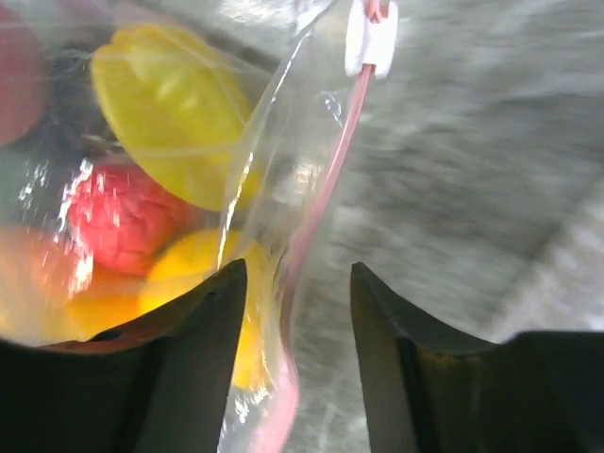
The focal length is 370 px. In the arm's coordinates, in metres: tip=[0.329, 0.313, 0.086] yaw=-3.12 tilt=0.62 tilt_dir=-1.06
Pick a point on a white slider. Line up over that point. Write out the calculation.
White slider: at (370, 38)
Going straight down, the gripper lands at: (339, 218)
Gap right in the picture ≈ 0.014 m
Gap up in the picture ≈ 0.092 m
Picture right, in the arm's axes = (cos(yaw), sin(yaw)) = (cos(-3.12), sin(-3.12)) = (-1.000, -0.022)
Picture up, in the arm's axes = (-sin(yaw), cos(yaw)) = (0.022, -1.000)
Move = gap right · picture right + gap up · picture up = 0.014 · (-1.000, -0.022) + 0.092 · (0.022, -1.000) = (-0.012, -0.092) m
Target = tip + move = (0.329, 0.313) + (-0.012, -0.092) = (0.317, 0.221) m
Length of the move = √((-0.012)² + (-0.092)²) = 0.093 m
Lined up already (within 0.02 m)? 0.093 ≥ 0.02, so no
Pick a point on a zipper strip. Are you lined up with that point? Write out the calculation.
Zipper strip: at (316, 203)
Going straight down, the gripper lands at: (339, 218)
Gap right in the picture ≈ -0.013 m
Gap up in the picture ≈ 0.009 m
Picture right, in the arm's axes = (cos(yaw), sin(yaw)) = (cos(-3.12), sin(-3.12)) = (-1.000, -0.022)
Picture up, in the arm's axes = (-sin(yaw), cos(yaw)) = (0.022, -1.000)
Move = gap right · picture right + gap up · picture up = -0.013 · (-1.000, -0.022) + 0.009 · (0.022, -1.000) = (0.013, -0.009) m
Target = tip + move = (0.329, 0.313) + (0.013, -0.009) = (0.342, 0.304) m
Length of the move = √(0.013² + (-0.009)²) = 0.016 m
Lined up (within 0.02 m)? 0.016 < 0.02, so yes
